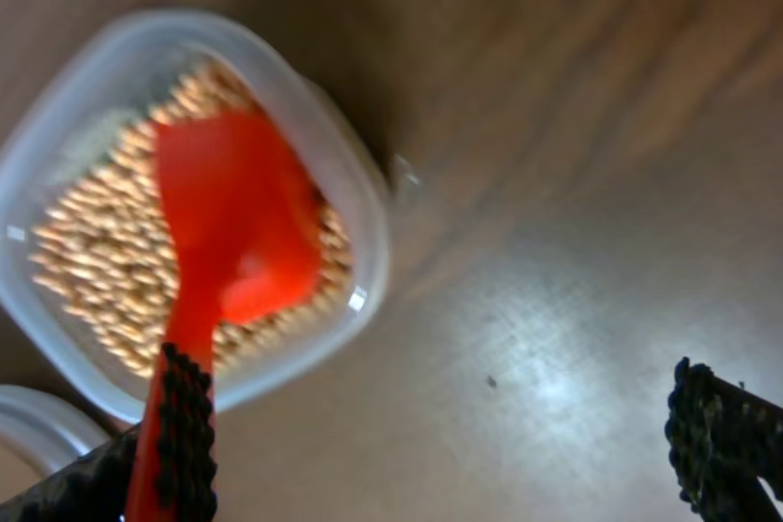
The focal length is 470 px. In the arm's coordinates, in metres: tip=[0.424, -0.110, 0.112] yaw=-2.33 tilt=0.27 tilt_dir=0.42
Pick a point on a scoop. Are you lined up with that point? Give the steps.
Scoop: at (241, 203)
Going straight down, the gripper lands at: (493, 250)
Error right in the picture ≈ -0.077 m
Error up in the picture ≈ 0.030 m
Picture right, in the arm's axes = (cos(yaw), sin(yaw)) = (cos(-2.33), sin(-2.33)) = (-0.688, -0.725)
Picture up, in the arm's axes = (-sin(yaw), cos(yaw)) = (0.725, -0.688)
Move = error right · picture right + error up · picture up = -0.077 · (-0.688, -0.725) + 0.030 · (0.725, -0.688) = (0.075, 0.035) m
New position = tip + move = (0.424, -0.110) + (0.075, 0.035) = (0.499, -0.075) m
Distance to move = √(0.075² + 0.035²) = 0.083 m
Lined up (within 0.02 m)? 0.083 ≥ 0.02, so no
